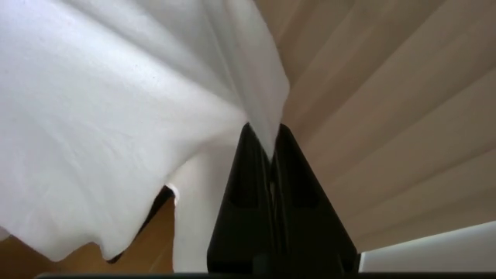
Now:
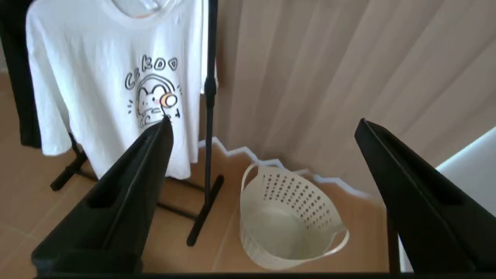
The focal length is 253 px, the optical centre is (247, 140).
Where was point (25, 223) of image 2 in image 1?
out of view
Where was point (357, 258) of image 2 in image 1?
out of view
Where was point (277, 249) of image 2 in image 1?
out of view
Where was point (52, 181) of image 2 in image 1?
out of view
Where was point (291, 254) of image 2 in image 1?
out of view
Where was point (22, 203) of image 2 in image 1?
out of view
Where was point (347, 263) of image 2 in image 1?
out of view
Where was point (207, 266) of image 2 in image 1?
out of view
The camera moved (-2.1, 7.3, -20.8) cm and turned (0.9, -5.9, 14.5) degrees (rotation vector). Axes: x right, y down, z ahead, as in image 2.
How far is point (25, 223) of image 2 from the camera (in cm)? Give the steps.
Same point in image 1: out of view, so can't triangulate
Depth ~ 108.2 cm
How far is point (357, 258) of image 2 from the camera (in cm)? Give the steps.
Same point in image 1: out of view, so can't triangulate
Depth ~ 119.6 cm
